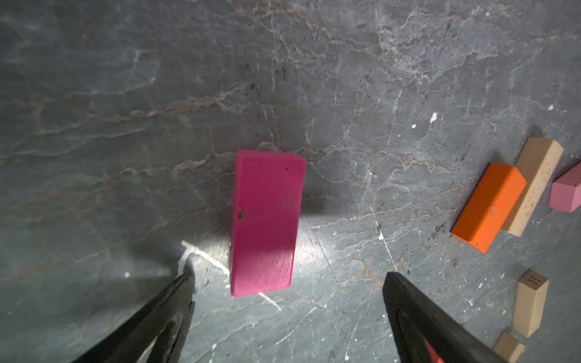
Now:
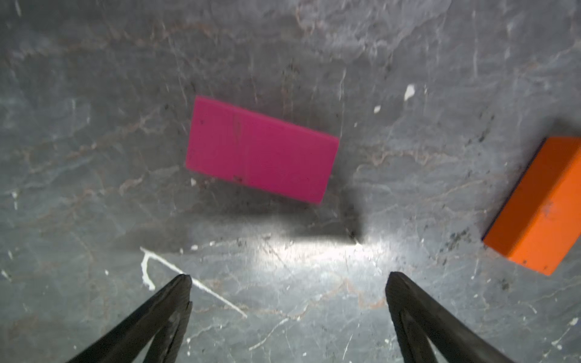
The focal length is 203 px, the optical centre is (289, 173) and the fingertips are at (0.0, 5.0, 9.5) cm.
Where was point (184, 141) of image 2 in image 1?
[262, 125]
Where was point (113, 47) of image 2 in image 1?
[208, 6]
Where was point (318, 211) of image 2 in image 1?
[360, 206]
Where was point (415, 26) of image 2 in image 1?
[445, 70]
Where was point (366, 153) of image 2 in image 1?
[401, 159]
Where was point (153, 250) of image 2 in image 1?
[197, 245]
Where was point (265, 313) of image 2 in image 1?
[299, 304]
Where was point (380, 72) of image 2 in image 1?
[421, 98]
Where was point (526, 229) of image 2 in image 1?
[479, 222]
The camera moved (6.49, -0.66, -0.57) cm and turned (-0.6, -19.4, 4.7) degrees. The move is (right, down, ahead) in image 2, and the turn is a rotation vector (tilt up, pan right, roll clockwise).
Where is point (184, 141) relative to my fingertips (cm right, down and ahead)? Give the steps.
In image 1: (262, 125)
Lens distortion: small
Without the rotation = (262, 125) rotated by (0.6, 19.4, -4.7) degrees = (327, 122)
Parallax in x = 327 − 184 = 143 px
Pixels from centre = 327 − 289 = 38 px
Depth = (focal length × move right − pixels from centre × move ahead) ÷ parallax = (203 × 6.49 − 38 × (-0.57)) ÷ 143 = (1317.47 − (-21.66)) ÷ 143 = 1339.13 ÷ 143 = 9.4 cm
Right of the camera = (x − centre x) × depth ÷ focal length = (184 − 289) × 9.4 ÷ 203 = -4.9 cm
Down from the camera = (y − centre y) × depth ÷ focal length = (141 − 173) × 9.4 ÷ 203 = -1.5 cm
Offset = (right, down, depth) − fingertips = (-4.9, -1.5, 9.4) − (0.0, 5.0, 9.5) = (-4.9, -6.5, -0.1) cm
If I closed now, would that point be between the fingertips? no
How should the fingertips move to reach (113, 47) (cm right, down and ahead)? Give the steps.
In image 1: (208, 6)
Lens distortion: small
Without the rotation = (208, 6) rotated by (0.6, 19.4, -4.7) degrees = (268, 20)
Parallax in x = 268 − 113 = 155 px
Pixels from centre = 268 − 289 = -21 px
Depth = (focal length × move right − pixels from centre × move ahead) ÷ parallax = (203 × 6.49 − (-21) × (-0.57)) ÷ 155 = (1317.47 − 11.97) ÷ 155 = 1305.5 ÷ 155 = 8.4 cm
Right of the camera ≈ -7.3 cm
Down from the camera ≈ -4.9 cm
Offset = (right, down, depth) − fingertips = (-7.3, -4.9, 8.4) − (0.0, 5.0, 9.5) = (-7.3, -9.9, -1.1) cm
If I closed now, would that point be between the fingertips? no
